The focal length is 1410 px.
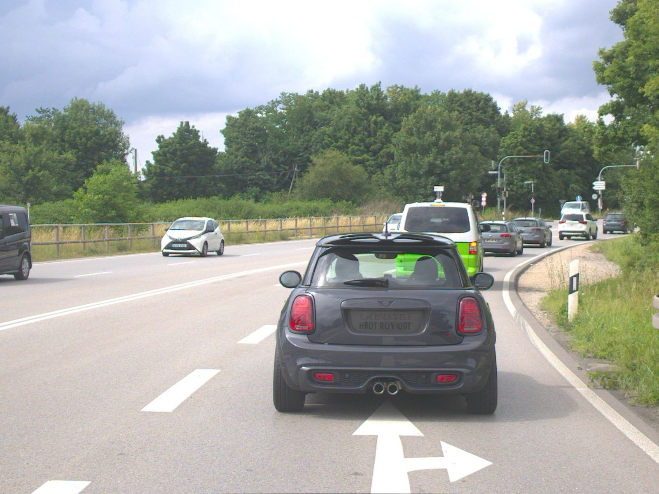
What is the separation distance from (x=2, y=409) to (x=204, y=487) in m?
3.70

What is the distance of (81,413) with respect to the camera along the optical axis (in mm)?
10993

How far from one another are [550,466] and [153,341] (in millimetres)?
9145

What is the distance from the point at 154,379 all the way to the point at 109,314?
896 centimetres

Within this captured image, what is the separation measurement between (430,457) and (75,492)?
2.45 m

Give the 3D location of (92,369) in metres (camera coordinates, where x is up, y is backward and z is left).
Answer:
(-1.23, -14.18, 2.39)

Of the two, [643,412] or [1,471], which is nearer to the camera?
[1,471]

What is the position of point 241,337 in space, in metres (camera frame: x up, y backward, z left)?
(-1.17, -18.29, 1.14)

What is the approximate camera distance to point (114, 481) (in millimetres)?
8349

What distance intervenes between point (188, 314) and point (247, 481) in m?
14.3

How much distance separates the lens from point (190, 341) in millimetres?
17469

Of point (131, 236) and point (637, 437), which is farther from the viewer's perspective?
point (131, 236)

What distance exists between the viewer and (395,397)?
10.3 metres

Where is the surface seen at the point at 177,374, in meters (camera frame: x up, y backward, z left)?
(-1.24, -13.82, 1.48)

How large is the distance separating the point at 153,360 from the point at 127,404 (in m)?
3.51

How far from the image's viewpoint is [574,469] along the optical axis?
883cm

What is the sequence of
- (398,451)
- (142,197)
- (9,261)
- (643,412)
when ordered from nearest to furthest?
1. (398,451)
2. (643,412)
3. (9,261)
4. (142,197)

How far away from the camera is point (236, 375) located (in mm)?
13920

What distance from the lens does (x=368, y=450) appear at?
9422 mm

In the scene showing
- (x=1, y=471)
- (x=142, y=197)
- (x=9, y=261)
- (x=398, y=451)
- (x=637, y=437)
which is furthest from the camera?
(x=142, y=197)

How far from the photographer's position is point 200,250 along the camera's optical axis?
2058 inches

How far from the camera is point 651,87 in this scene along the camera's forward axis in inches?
1600

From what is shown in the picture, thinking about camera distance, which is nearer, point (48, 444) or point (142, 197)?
point (48, 444)
